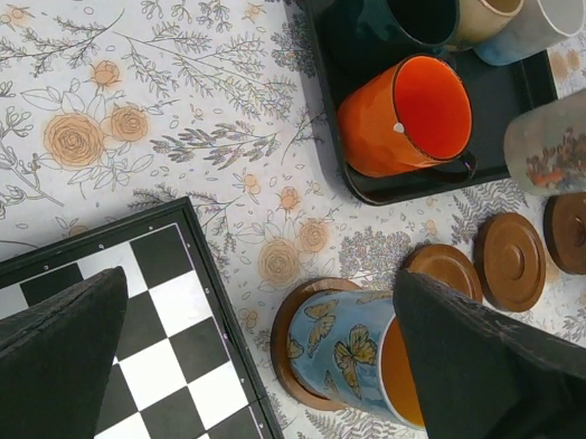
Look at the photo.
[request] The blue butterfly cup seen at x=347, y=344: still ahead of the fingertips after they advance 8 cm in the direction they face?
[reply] No
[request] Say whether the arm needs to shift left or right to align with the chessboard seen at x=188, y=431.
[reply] Left
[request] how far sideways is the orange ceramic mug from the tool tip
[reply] Right: 9.4 cm
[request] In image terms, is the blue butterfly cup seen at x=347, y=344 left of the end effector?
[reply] No
